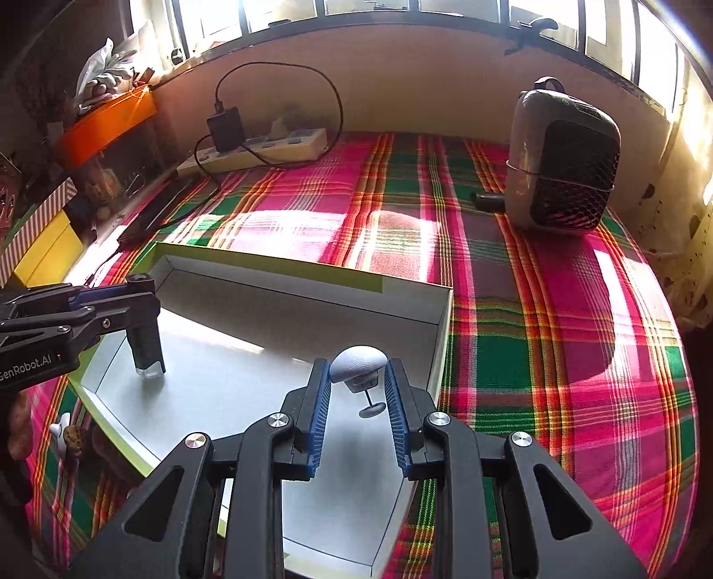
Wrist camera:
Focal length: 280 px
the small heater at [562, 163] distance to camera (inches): 5.8
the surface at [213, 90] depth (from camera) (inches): 13.8
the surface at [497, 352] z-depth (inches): 5.9
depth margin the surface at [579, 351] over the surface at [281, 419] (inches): 2.4
